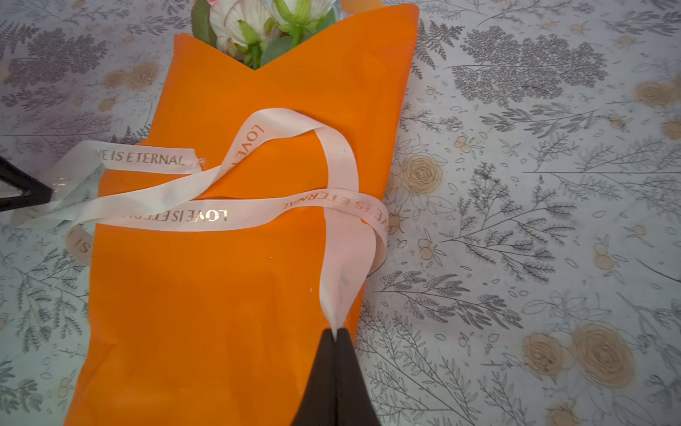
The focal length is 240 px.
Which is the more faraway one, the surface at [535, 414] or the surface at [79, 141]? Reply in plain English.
The farther one is the surface at [79, 141].
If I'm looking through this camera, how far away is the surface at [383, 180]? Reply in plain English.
It's about 19.3cm away.
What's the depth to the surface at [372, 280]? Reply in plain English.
Somewhere near 20.6cm.
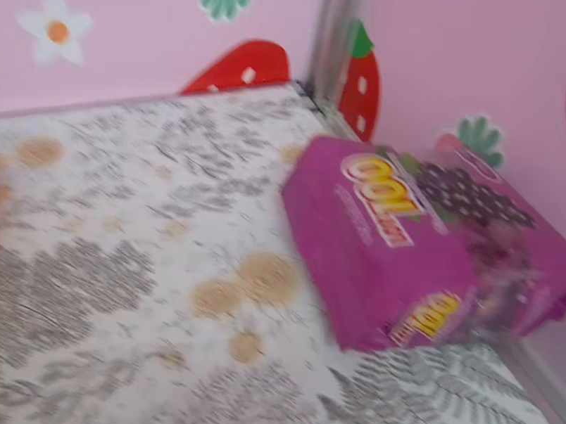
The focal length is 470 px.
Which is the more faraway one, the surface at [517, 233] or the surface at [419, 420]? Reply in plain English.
The farther one is the surface at [517, 233].
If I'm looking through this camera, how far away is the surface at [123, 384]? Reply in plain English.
It's about 25.2cm away.
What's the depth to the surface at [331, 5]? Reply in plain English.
Somewhere near 50.9cm.
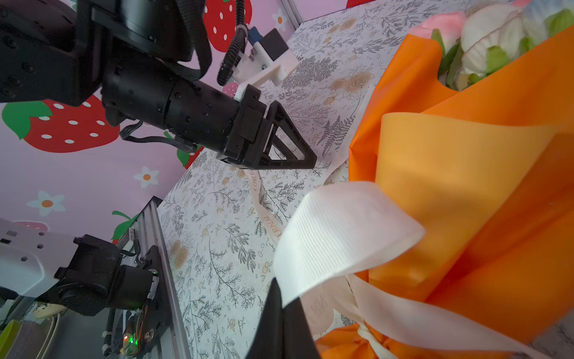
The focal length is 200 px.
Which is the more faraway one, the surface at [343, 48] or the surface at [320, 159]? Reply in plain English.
The farther one is the surface at [343, 48].
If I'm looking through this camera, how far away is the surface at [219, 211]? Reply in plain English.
It's about 39.8cm away.
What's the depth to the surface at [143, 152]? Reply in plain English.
Somewhere near 57.6cm.
